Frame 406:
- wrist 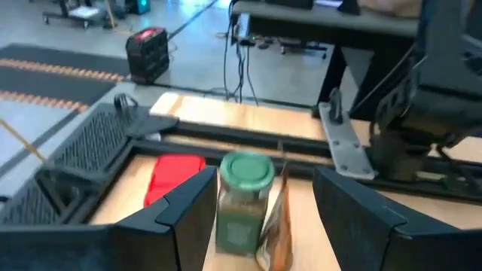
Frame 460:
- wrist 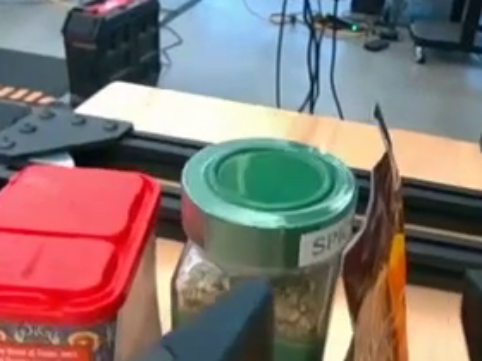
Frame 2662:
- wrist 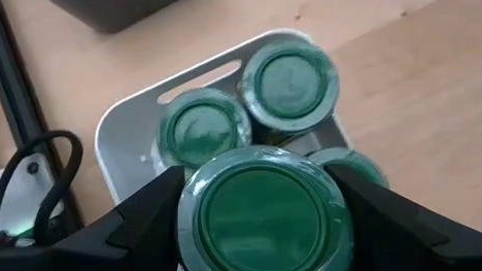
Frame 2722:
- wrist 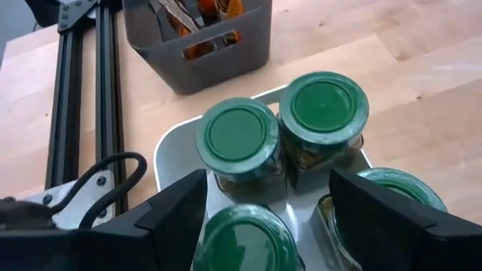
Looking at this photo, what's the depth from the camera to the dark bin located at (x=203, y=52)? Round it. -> about 24 cm
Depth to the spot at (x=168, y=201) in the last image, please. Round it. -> about 7 cm
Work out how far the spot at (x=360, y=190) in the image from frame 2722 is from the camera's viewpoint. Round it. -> about 8 cm
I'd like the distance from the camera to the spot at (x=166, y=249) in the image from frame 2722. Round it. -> about 6 cm
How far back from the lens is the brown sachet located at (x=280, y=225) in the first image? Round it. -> about 18 cm
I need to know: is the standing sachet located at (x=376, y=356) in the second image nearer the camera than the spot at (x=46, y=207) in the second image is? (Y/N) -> Y
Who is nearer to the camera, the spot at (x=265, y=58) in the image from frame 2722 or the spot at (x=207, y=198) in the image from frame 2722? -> the spot at (x=207, y=198) in the image from frame 2722
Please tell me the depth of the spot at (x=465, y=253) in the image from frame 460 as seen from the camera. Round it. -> about 27 cm
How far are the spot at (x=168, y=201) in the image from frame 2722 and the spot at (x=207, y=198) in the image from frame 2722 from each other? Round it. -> about 16 cm
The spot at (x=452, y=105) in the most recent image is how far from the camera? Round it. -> about 23 cm
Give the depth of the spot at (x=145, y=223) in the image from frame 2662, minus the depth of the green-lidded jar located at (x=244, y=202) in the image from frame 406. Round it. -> -13 cm
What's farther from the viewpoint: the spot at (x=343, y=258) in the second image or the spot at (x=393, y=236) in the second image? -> the spot at (x=343, y=258) in the second image
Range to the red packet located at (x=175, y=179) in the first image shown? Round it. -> about 21 cm
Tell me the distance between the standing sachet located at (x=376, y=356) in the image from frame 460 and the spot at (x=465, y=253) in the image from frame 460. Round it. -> about 17 cm
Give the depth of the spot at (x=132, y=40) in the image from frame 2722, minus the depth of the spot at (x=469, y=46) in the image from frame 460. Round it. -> -278 cm
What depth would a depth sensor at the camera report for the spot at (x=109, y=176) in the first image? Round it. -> about 28 cm
